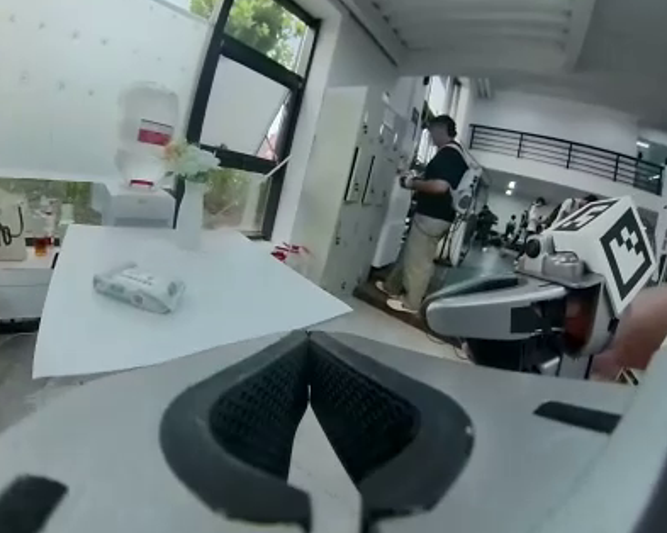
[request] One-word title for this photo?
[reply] Gripper
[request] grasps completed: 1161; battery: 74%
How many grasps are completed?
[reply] 1161 grasps have been completed.
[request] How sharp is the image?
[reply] The image is rather soft and slightly blurry.
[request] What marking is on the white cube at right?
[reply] Black-and-white square code pattern
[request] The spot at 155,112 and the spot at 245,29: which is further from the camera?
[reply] spot at 245,29
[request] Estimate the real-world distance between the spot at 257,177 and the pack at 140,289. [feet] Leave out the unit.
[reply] 6.4
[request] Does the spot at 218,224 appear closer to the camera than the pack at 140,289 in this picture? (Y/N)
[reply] N
